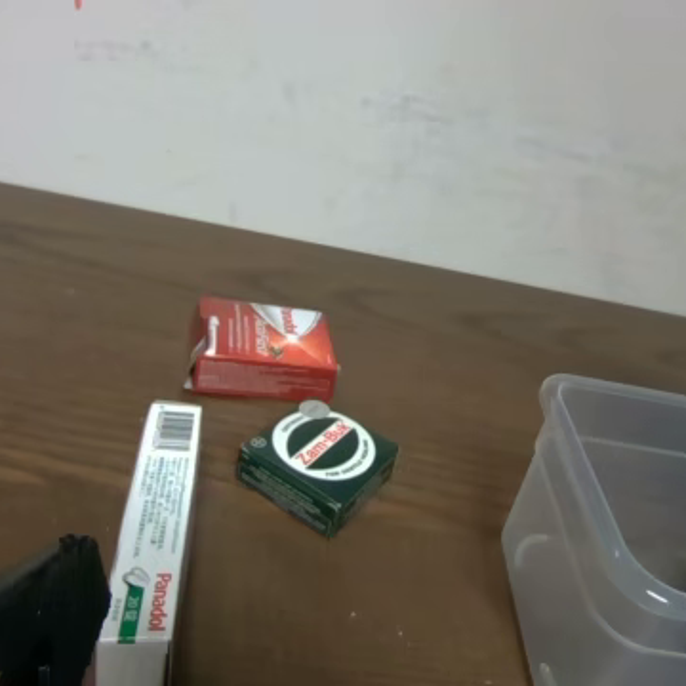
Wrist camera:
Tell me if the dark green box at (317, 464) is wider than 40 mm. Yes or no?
Yes

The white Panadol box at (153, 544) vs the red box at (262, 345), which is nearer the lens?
The white Panadol box

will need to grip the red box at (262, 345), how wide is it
8.8 cm

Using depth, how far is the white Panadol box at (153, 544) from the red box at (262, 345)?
17.5 cm

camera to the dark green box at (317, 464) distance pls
31.9 cm

